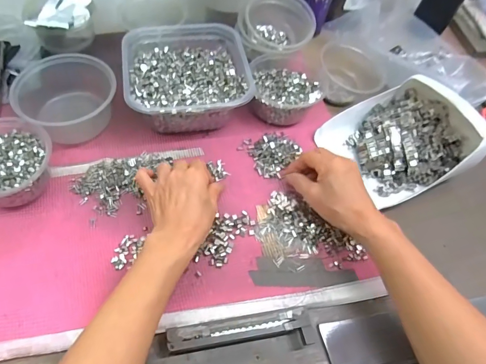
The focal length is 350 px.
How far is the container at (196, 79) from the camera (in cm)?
52.5
